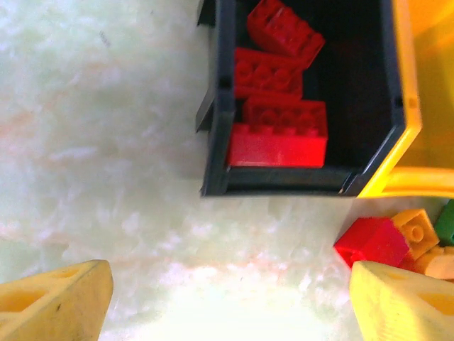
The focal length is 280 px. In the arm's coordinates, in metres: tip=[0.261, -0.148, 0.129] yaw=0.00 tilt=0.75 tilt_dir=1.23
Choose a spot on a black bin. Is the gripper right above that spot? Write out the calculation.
Black bin: at (216, 106)
Spot straight below the gripper: (184, 239)
Offset right in the image: about 0.003 m
Offset up in the image: about 0.070 m
Image right, in the arm's axes = (cos(yaw), sin(yaw)) = (cos(0.00), sin(0.00)) = (1.000, 0.000)
Image up, in the arm's axes = (-sin(yaw), cos(yaw)) = (0.000, 1.000)
Move = offset right * image right + offset up * image up = 0.003 * (1.000, 0.000) + 0.070 * (0.000, 1.000) = (0.003, 0.070) m
Target = tip + move = (0.261, -0.148) + (0.003, 0.070) = (0.264, -0.078) m
Distance to move = sqrt(0.003^2 + 0.070^2) = 0.070 m
Lined up (within 0.02 m)? 0.070 >= 0.02, so no
